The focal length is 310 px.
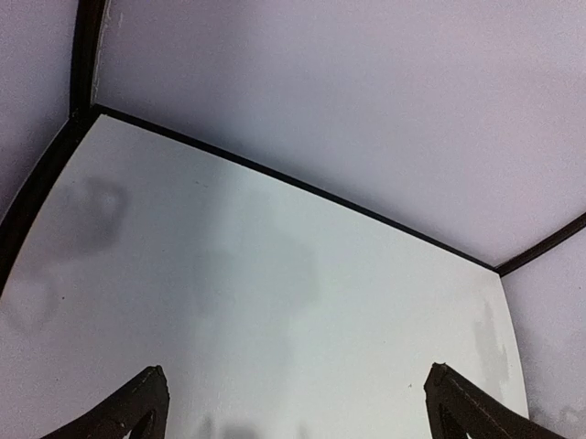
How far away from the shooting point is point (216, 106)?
0.478 meters

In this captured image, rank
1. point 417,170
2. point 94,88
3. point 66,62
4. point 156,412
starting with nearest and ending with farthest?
point 156,412, point 66,62, point 94,88, point 417,170

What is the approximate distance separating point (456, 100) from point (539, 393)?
2.708 feet

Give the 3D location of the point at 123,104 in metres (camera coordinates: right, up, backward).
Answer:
(-0.287, 0.203, -0.468)

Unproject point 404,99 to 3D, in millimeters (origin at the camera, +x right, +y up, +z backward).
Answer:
(181, 192, -446)

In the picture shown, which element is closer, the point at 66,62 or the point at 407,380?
the point at 66,62

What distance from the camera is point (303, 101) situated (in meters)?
0.465

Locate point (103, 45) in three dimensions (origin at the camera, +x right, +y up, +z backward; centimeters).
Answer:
(-28.7, 27.4, -37.7)

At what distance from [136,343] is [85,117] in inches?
14.87

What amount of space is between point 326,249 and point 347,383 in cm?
22.0

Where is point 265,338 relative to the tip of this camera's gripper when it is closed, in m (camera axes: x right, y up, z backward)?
(-0.032, -0.095, -0.290)

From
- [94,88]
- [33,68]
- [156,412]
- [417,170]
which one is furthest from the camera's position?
[417,170]

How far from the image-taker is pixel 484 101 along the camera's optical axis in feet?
1.396

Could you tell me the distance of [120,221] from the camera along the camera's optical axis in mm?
365

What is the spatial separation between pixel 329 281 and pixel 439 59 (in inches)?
14.94

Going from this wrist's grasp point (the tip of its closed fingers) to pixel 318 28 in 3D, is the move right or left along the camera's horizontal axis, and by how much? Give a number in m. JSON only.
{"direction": "right", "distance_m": 0.037}

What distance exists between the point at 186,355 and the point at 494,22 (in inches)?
23.51

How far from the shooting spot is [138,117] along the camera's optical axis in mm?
492

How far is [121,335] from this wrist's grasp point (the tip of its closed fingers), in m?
0.284

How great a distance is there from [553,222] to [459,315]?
419mm

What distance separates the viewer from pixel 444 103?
44.2cm

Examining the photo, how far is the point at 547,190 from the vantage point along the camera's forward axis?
0.569 meters

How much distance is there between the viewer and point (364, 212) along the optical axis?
653mm

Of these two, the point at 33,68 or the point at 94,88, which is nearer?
the point at 33,68

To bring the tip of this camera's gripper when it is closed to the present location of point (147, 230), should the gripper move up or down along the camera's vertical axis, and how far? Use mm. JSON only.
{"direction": "up", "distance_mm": 42}

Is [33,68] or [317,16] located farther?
[317,16]

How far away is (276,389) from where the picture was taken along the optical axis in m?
0.349
